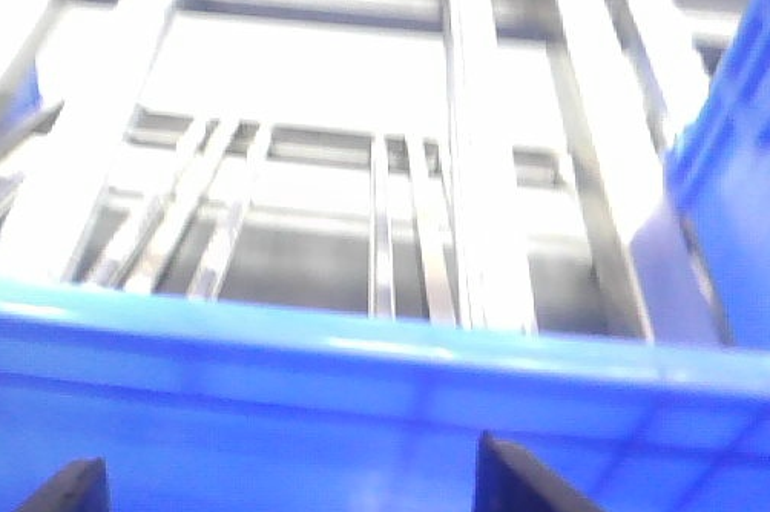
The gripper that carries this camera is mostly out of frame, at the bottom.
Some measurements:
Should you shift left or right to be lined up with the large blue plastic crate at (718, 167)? right
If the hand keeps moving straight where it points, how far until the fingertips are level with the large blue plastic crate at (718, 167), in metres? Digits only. 0.345
